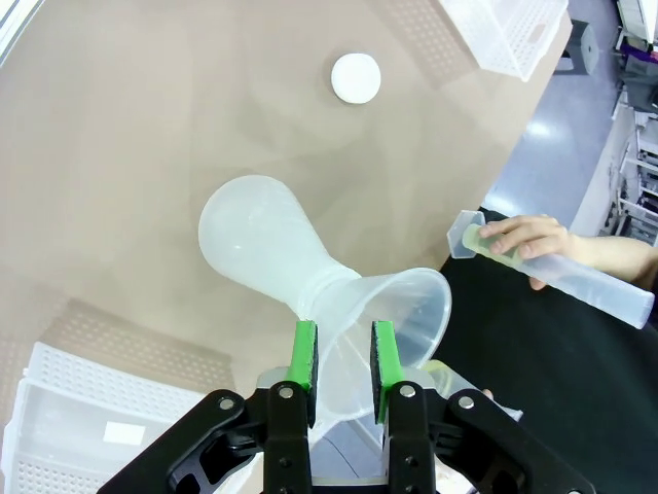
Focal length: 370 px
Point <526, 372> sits 42.3 cm from the camera.
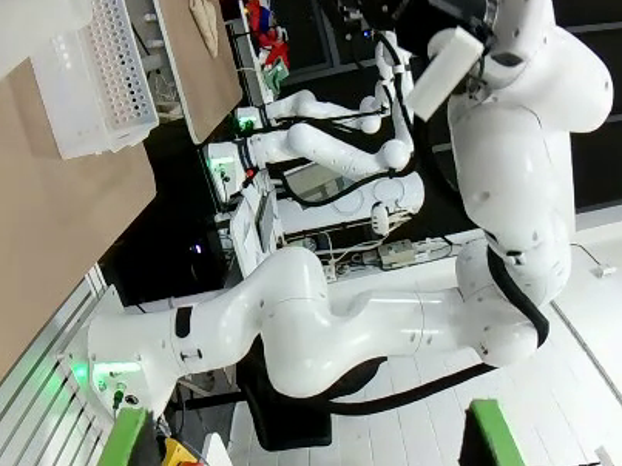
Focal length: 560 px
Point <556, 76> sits 47.3 cm from the camera.
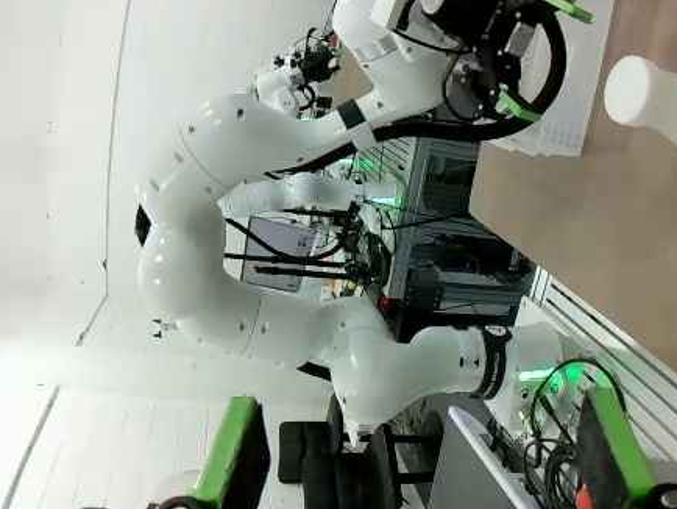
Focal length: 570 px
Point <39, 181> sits 442.7 cm from the camera.
